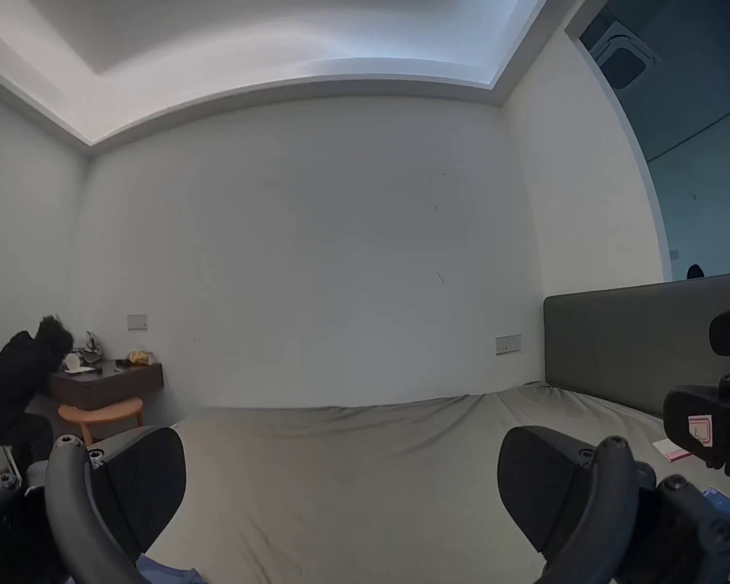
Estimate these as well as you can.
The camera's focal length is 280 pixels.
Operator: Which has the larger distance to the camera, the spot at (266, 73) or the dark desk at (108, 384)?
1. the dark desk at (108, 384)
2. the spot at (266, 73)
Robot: 2. the spot at (266, 73)
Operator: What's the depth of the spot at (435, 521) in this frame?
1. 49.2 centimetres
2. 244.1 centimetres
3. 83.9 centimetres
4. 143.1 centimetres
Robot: 1. 49.2 centimetres
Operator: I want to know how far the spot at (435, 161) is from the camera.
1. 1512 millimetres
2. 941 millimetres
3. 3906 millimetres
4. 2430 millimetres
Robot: 1. 1512 millimetres
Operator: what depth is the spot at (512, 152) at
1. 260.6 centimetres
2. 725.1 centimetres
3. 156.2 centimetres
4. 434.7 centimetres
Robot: 3. 156.2 centimetres
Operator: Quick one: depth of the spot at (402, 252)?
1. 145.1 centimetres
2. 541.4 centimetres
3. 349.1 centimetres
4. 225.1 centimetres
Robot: 1. 145.1 centimetres
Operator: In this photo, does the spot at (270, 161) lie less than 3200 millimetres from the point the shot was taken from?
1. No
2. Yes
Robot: 2. Yes
